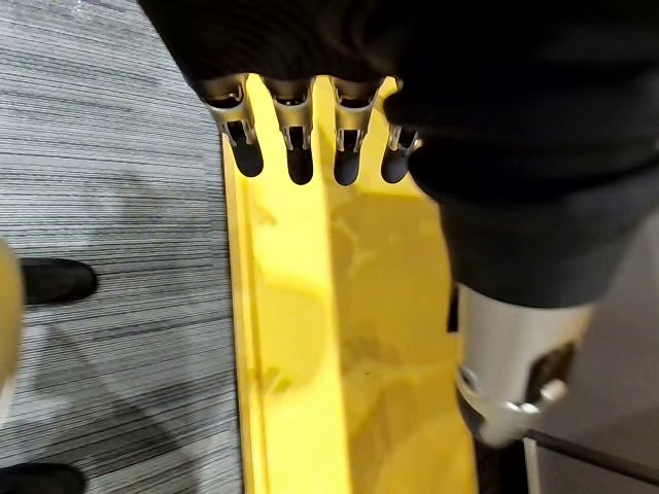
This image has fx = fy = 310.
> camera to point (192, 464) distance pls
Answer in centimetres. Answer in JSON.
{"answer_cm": 51.9}
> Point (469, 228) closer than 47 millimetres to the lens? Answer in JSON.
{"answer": false}
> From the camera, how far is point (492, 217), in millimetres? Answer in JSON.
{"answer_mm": 63}
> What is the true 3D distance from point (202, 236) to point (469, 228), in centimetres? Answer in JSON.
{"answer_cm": 58.2}
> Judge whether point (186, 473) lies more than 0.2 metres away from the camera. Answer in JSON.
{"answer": true}
